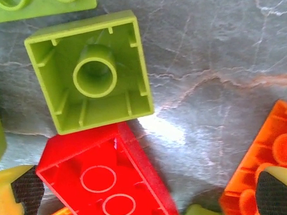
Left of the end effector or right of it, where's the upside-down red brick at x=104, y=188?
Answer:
left
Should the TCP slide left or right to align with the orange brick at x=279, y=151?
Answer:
right
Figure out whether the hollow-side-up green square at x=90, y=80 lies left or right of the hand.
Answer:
left
